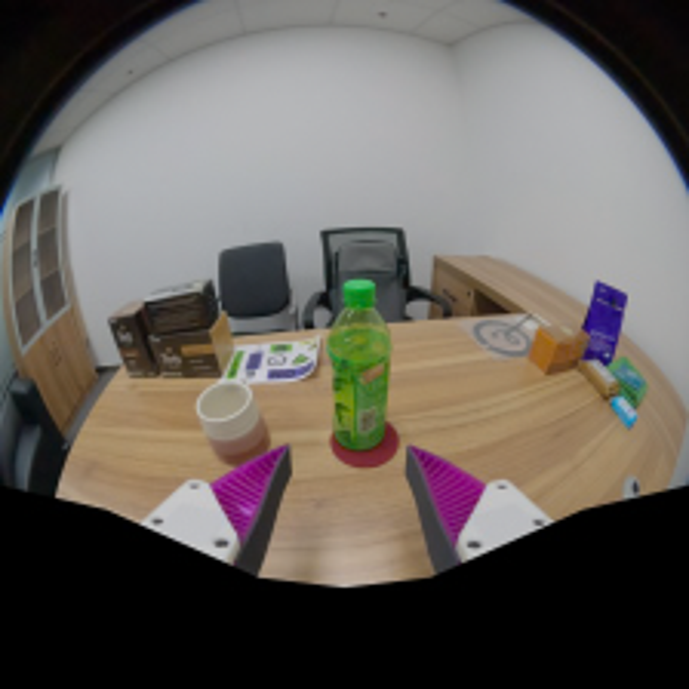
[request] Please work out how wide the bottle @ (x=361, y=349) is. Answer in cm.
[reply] 5.5 cm
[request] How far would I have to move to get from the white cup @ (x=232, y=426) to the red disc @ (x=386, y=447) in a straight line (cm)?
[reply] 18.7 cm
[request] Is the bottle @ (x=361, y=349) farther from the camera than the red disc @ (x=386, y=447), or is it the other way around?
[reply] The red disc
